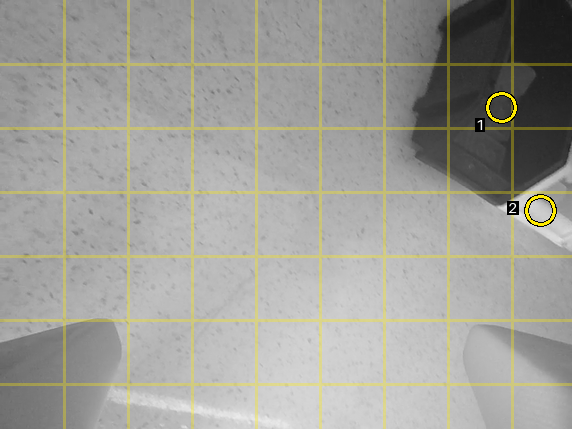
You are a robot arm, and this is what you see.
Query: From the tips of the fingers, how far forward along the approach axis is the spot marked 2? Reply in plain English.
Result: Approx. 9.8 inches.
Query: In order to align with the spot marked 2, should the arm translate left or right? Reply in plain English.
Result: Right, that's it.
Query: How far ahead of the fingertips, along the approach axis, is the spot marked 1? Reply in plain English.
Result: Still 11.6 inches.
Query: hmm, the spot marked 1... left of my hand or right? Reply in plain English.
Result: right
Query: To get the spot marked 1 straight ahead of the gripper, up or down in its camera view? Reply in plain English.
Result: Head up to aim at the spot marked 1.
